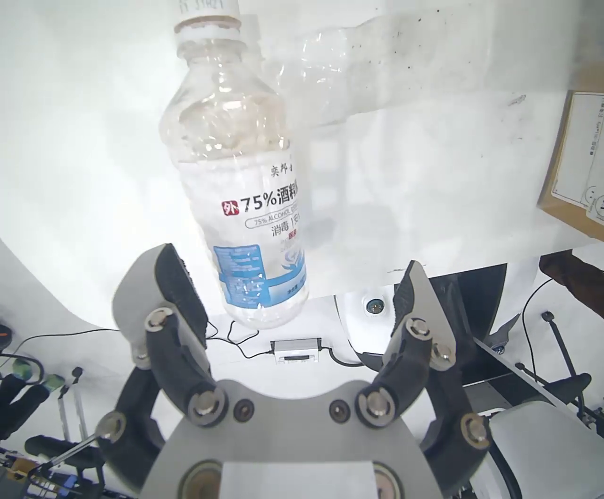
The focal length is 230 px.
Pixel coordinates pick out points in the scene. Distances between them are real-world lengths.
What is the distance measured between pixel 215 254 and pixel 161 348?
0.061 meters

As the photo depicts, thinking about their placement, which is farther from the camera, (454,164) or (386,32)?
(454,164)

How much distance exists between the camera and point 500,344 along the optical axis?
0.734 metres

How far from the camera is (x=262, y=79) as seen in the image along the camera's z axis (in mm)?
130

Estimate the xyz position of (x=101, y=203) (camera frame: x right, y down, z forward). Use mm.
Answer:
(-148, -37, 166)

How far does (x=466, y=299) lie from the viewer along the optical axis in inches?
26.63

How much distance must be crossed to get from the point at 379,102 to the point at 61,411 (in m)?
2.423

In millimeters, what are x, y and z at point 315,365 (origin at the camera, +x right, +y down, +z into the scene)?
(131, 693, 1362)

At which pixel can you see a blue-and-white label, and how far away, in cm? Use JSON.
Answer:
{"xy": [245, 198], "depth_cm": 10.6}

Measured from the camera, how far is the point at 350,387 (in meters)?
0.065

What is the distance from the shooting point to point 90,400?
149.1 centimetres

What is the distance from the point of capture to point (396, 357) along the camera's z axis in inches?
3.04

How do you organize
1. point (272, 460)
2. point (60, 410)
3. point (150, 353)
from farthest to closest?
point (60, 410)
point (150, 353)
point (272, 460)

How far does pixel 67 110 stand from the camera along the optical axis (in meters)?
0.130

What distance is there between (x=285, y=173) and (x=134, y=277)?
0.083m

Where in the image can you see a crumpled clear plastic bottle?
(340, 65)

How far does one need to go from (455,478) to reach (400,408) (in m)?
0.023

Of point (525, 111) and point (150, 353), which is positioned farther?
point (525, 111)

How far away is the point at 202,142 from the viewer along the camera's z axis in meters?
0.096
